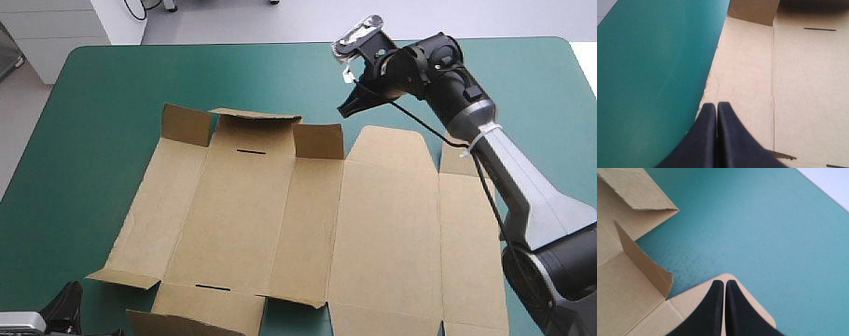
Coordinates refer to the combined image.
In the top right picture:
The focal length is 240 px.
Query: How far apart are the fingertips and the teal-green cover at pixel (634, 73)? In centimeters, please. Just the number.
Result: 30.7
